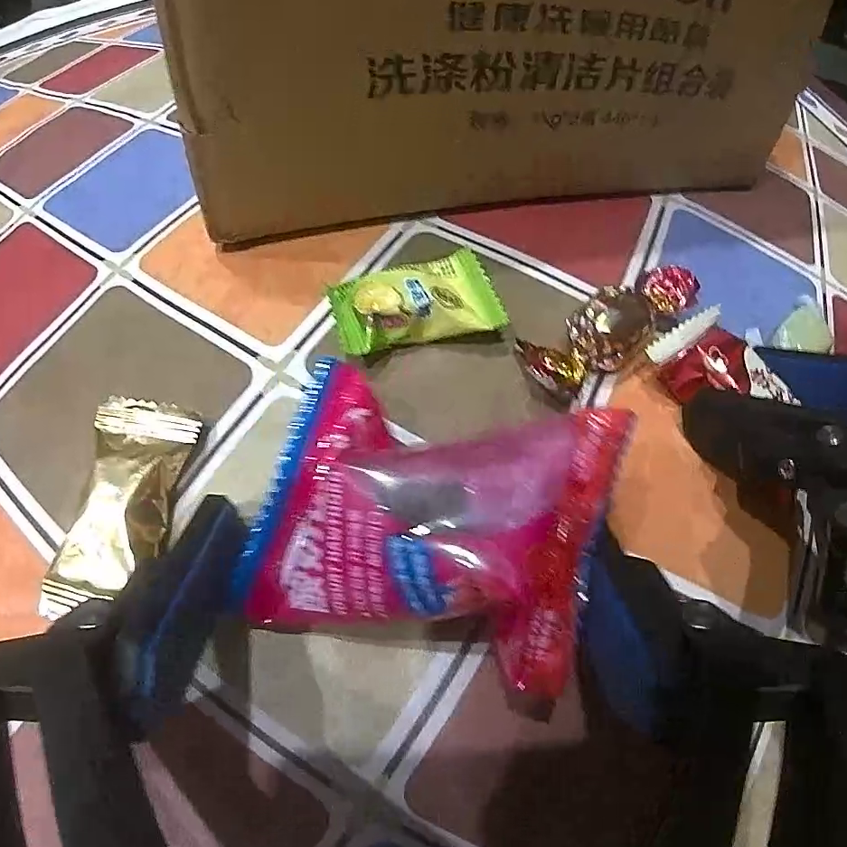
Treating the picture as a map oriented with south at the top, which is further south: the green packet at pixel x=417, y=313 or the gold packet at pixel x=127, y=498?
the green packet

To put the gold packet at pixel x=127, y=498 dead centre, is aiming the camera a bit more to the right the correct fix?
no

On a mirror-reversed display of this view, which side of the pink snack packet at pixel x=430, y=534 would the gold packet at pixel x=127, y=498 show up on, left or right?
right

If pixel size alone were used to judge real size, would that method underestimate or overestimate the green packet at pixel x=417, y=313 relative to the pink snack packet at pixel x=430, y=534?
underestimate

